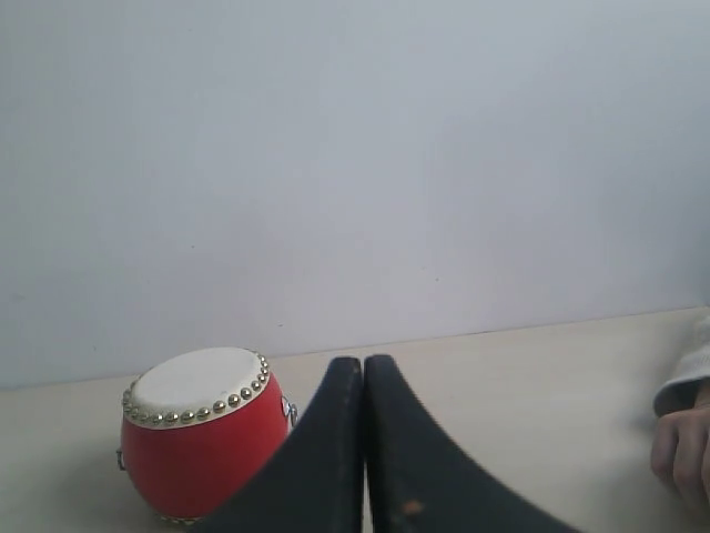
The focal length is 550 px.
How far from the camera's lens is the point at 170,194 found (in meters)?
0.61

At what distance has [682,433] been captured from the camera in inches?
14.13

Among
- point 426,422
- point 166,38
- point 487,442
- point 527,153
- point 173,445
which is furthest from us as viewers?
point 527,153

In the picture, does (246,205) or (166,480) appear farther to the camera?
(246,205)

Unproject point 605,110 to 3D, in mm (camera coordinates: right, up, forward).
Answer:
(275, 148, 605)

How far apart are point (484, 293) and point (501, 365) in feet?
0.32

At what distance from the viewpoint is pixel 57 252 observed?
0.62 meters

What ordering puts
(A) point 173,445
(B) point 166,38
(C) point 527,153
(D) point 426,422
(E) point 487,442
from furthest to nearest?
1. (C) point 527,153
2. (B) point 166,38
3. (E) point 487,442
4. (A) point 173,445
5. (D) point 426,422

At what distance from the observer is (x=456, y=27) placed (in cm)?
56.5

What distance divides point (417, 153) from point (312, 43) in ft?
0.53

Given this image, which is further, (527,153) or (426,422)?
(527,153)

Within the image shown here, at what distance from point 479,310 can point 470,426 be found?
197 mm

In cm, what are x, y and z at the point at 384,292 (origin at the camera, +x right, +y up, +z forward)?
(3.7, -5.8, 67.0)

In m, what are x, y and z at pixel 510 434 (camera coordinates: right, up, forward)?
(0.143, -0.172, 0.501)

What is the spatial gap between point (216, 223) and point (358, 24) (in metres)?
0.26

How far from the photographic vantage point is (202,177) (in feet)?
1.98

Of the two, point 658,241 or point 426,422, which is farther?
point 658,241

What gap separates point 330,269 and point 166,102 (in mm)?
256

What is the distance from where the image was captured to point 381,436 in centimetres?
8.6

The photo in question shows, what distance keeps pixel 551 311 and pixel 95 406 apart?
0.56 meters

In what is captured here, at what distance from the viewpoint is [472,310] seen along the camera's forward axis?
2.253 ft

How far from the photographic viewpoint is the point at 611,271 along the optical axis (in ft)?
2.22

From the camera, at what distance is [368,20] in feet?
1.83
